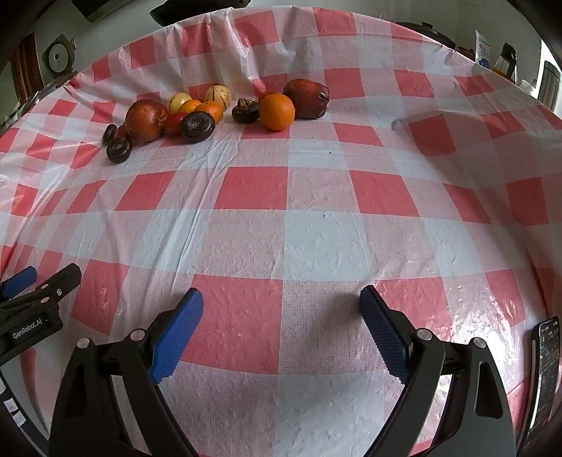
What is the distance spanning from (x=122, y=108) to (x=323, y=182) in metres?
0.372

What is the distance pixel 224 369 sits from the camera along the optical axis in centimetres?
8.2

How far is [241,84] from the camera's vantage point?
0.264m

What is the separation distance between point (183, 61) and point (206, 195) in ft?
0.828

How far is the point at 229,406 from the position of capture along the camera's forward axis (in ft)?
0.235

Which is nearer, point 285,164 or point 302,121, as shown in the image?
point 285,164

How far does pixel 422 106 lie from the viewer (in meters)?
0.226

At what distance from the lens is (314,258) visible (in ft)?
0.404

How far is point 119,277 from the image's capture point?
0.113 m

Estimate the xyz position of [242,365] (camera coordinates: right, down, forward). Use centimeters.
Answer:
(-1.9, 6.2, 8.7)

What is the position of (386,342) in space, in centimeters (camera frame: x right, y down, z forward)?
(4.1, 4.4, 7.1)

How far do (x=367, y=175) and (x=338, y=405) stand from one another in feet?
0.550

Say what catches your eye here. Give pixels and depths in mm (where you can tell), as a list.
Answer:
- phone (546,369)
- dark red apple (306,98): 223 mm
- orange (276,111): 204 mm
- red-and-white checked cloth (316,246): 128 mm

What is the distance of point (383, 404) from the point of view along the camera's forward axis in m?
0.070

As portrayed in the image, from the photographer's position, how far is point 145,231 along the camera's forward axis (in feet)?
0.448

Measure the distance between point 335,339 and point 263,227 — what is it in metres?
0.080

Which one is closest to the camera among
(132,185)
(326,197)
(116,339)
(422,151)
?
(116,339)
